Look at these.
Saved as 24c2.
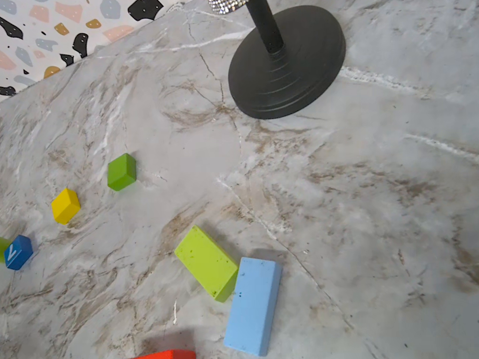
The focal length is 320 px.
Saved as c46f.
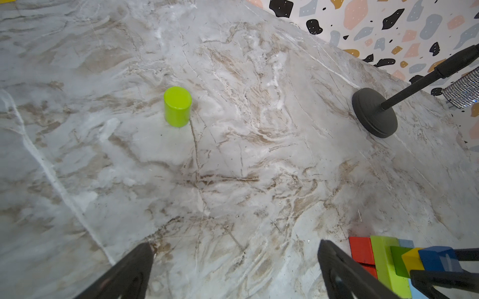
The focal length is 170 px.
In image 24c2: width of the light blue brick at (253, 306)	3.0 cm.
